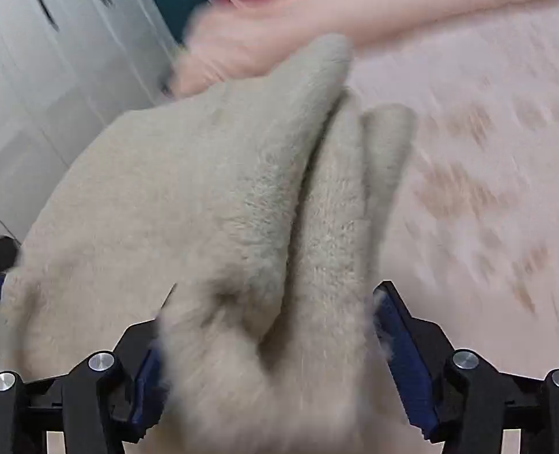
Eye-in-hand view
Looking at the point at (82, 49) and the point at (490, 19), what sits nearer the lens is the point at (490, 19).
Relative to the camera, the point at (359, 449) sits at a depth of 23.1 cm.
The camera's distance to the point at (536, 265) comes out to 27.3 cm.
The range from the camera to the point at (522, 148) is 38.5 cm.
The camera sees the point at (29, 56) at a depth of 110.0 cm.
